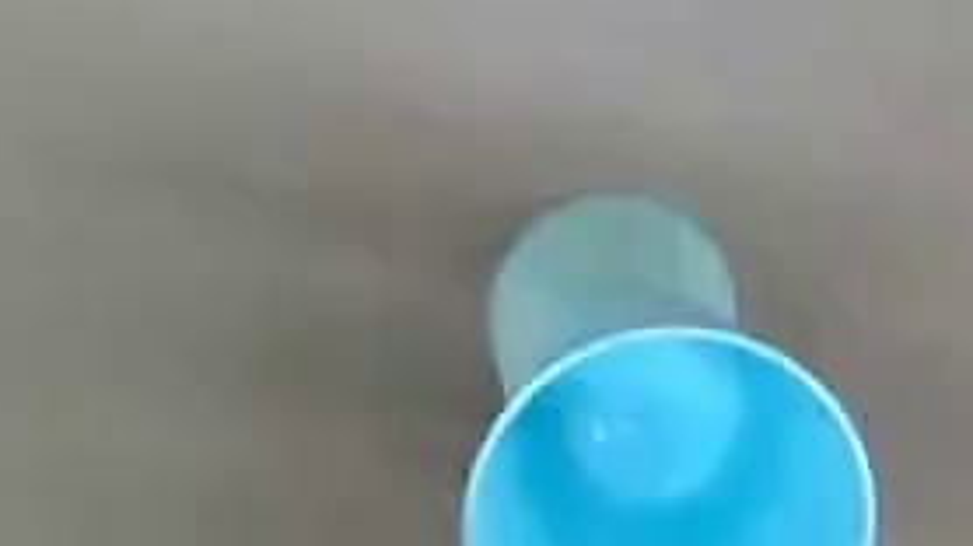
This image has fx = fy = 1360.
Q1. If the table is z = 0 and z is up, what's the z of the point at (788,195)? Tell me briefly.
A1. The point at (788,195) is 0 cm above the table.

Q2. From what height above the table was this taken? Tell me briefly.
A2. The lens's height over the table is 39 cm.

